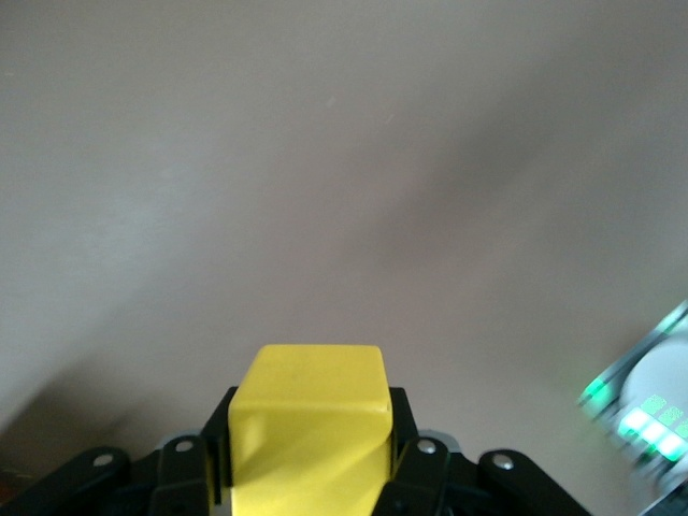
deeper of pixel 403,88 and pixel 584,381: pixel 584,381
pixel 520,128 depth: 475 mm
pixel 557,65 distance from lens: 461 mm
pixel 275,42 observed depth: 424 mm
